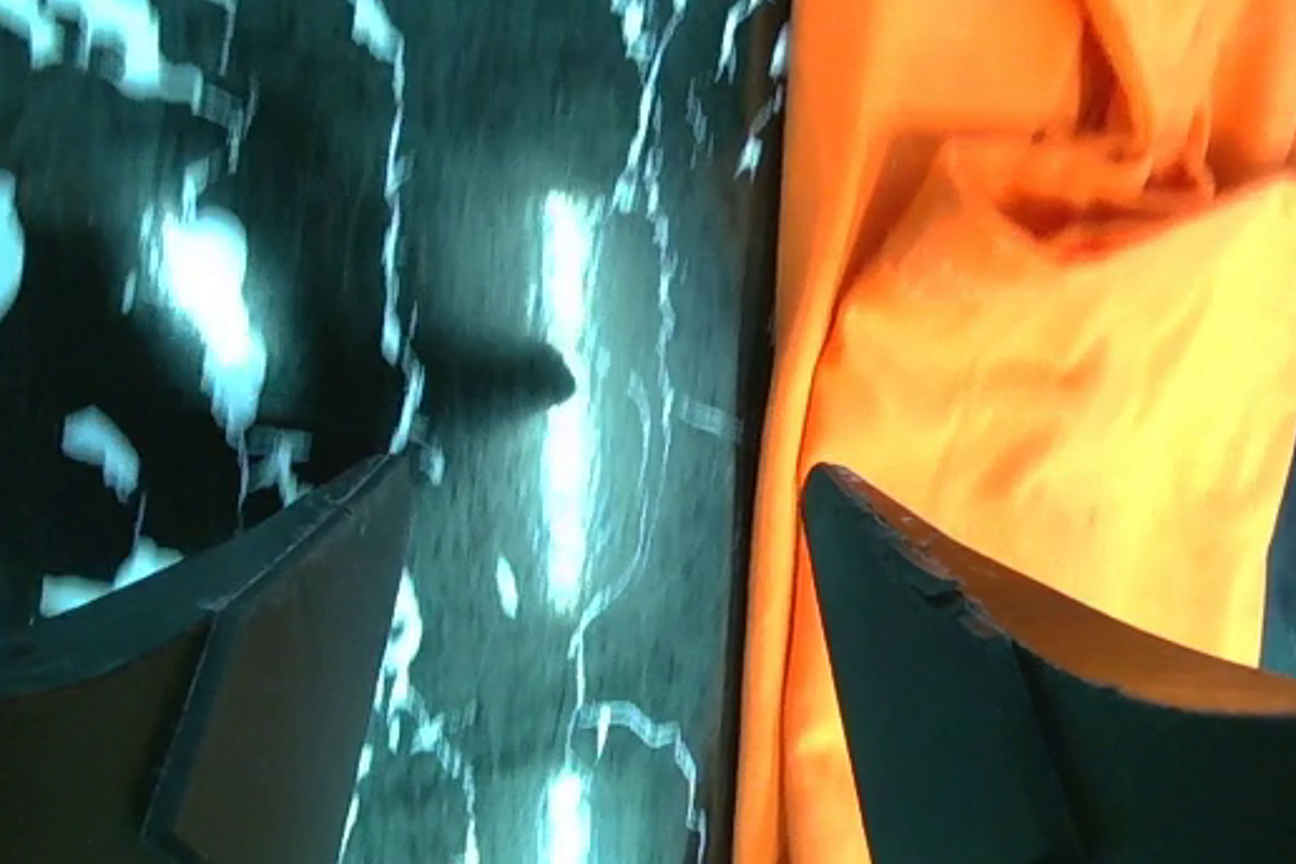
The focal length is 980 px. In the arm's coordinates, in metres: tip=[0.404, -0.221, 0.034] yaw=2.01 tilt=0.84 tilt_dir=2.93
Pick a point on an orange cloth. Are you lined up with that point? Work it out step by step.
Orange cloth: pixel (1071, 262)
Spot straight below the gripper: (531, 455)
Error right in the picture ≈ 0.112 m
Error up in the picture ≈ 0.028 m
Picture right, in the arm's axes = (cos(yaw), sin(yaw)) = (cos(2.01), sin(2.01)) = (-0.425, 0.905)
Picture up, in the arm's axes = (-sin(yaw), cos(yaw)) = (-0.905, -0.425)
Move = error right · picture right + error up · picture up = 0.112 · (-0.425, 0.905) + 0.028 · (-0.905, -0.425) = (-0.073, 0.089) m
Target = tip + move = (0.404, -0.221) + (-0.073, 0.089) = (0.331, -0.132) m
Length of the move = √((-0.073)² + 0.089²) = 0.115 m
Lined up (within 0.02 m)? 0.115 ≥ 0.02, so no
